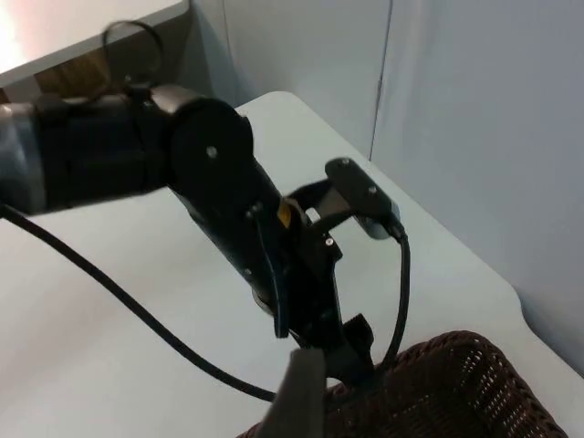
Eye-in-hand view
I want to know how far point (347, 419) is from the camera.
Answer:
54.3 cm
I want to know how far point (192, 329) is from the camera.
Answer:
65.1 cm
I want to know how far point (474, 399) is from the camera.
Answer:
57.8 cm
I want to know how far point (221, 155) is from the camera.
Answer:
30.0 cm
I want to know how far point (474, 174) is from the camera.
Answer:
61.8 cm
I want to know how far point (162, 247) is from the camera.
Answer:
72.1 cm
